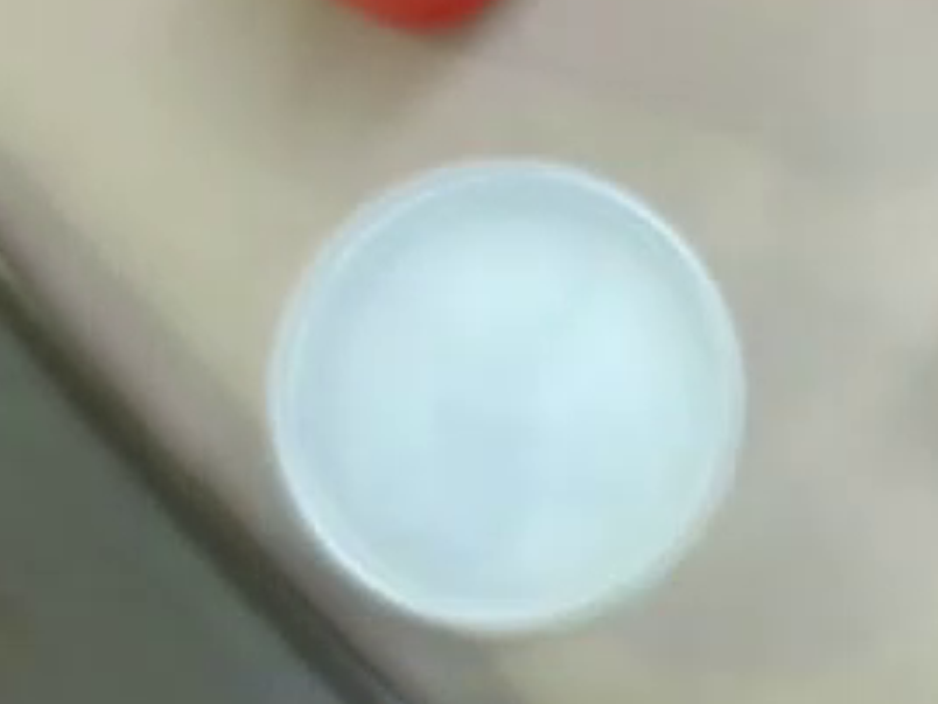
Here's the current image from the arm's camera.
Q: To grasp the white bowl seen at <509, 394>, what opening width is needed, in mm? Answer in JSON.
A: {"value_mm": 115}
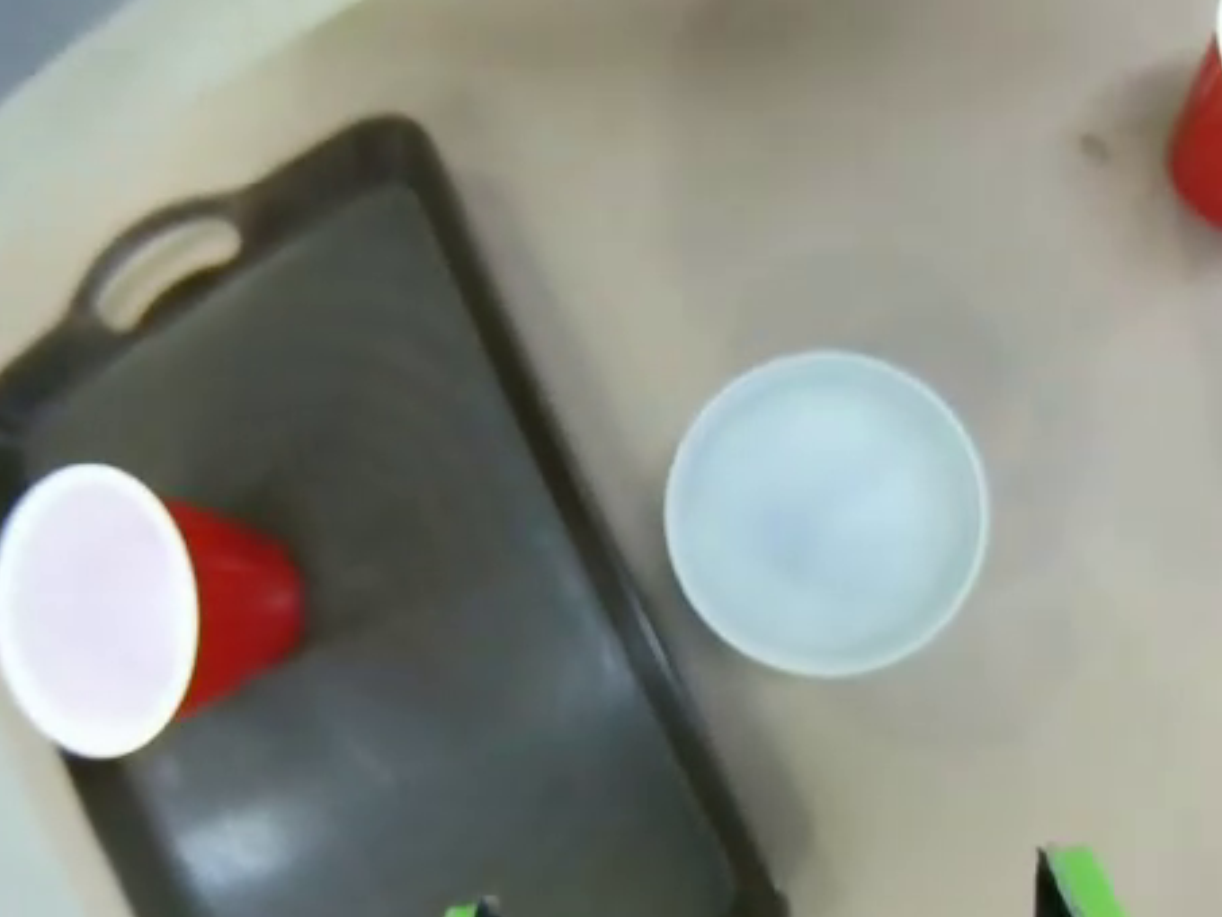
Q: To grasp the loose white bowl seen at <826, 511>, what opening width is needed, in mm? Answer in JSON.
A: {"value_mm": 113}
